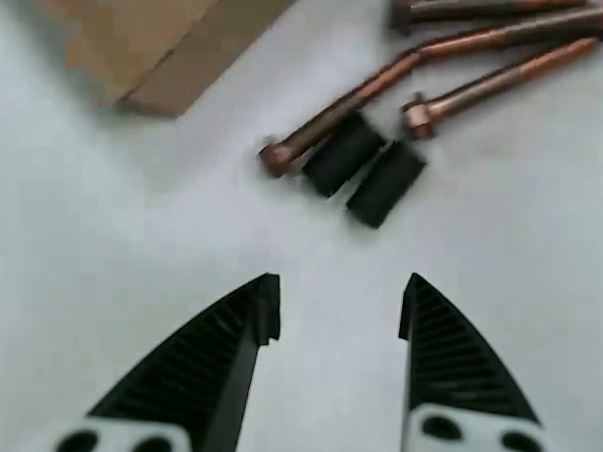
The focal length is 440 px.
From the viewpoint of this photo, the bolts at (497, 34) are 171 millimetres away.
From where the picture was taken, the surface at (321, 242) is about 205 millimetres away.
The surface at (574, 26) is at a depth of 165 millimetres.
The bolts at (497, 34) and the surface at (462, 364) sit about 137 millimetres from each other.
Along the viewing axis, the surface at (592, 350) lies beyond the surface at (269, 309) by 72 millimetres.
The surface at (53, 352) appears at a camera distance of 236 millimetres.
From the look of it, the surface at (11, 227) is 228 millimetres from the camera.
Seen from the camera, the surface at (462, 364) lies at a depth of 90 millimetres.
